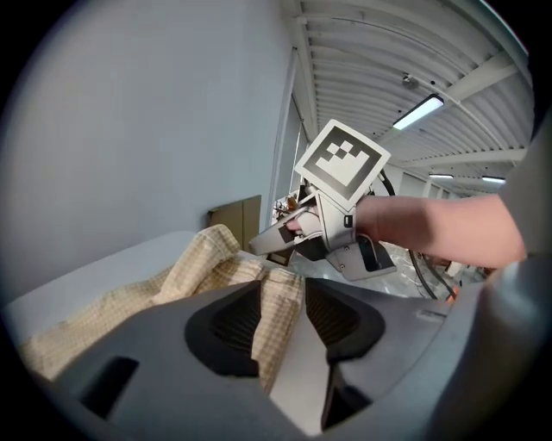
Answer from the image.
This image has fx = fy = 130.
Which is farther from the spot the photo was taken from, the spot at pixel (x=338, y=108) or the spot at pixel (x=201, y=133)? the spot at pixel (x=338, y=108)
How far is the waistband at (x=278, y=302) from me, looking through this camera? Report lengths in cm. approx. 13.4 cm
How far is the spot at pixel (x=297, y=105) from me, looking through this camera? Report lengths in cm. approx. 197.2 cm
The spot at pixel (x=256, y=305) further away than the spot at pixel (x=206, y=163)? (yes/no) no
please estimate depth for the spot at pixel (x=384, y=136)
Report lengths in cm. approx. 254.8 cm
